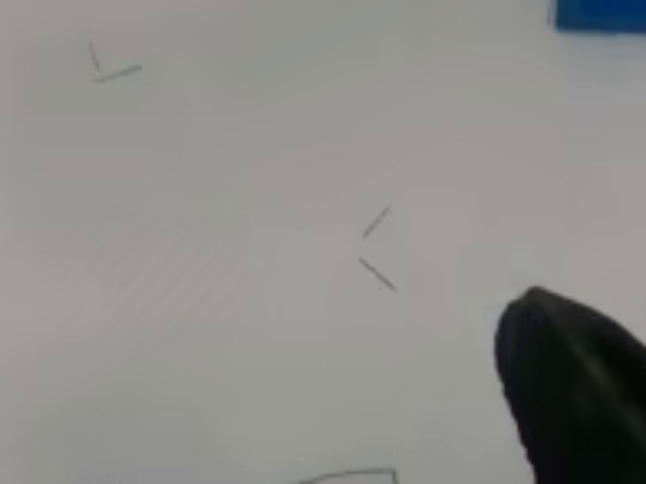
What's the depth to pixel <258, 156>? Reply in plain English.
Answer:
Relative to the camera, pixel <258, 156> sits at a depth of 30.0cm.
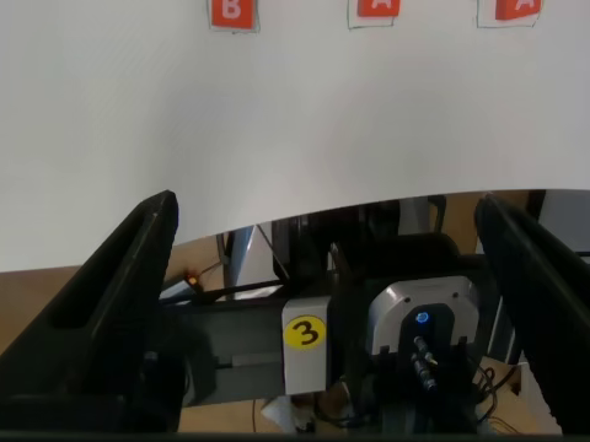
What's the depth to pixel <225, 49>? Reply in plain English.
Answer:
Relative to the camera, pixel <225, 49> sits at a depth of 31.6cm.
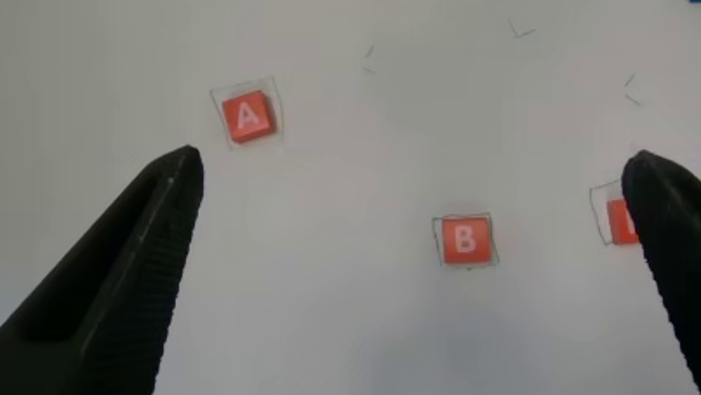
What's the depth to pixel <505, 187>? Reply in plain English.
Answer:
Relative to the camera, pixel <505, 187> sits at a depth of 38.9cm.
